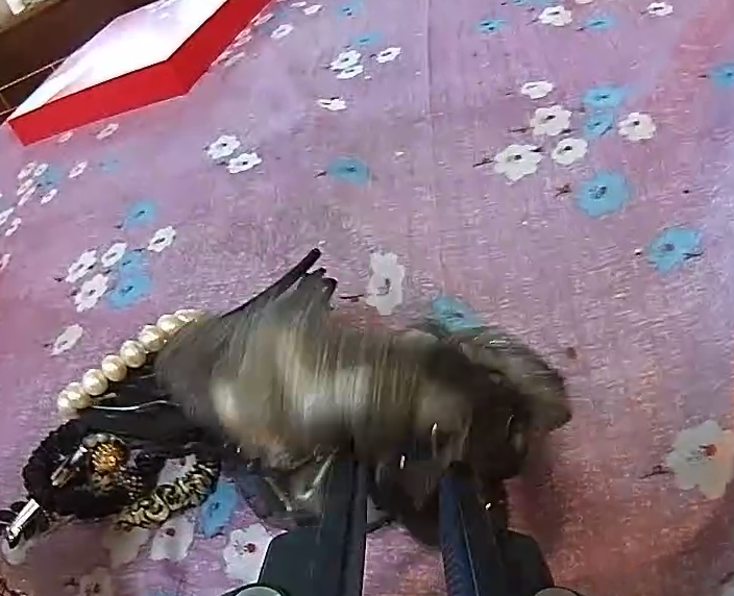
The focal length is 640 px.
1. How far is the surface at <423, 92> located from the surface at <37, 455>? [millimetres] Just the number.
286
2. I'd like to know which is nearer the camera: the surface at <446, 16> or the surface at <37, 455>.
surface at <37, 455>
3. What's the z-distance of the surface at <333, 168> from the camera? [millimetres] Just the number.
341
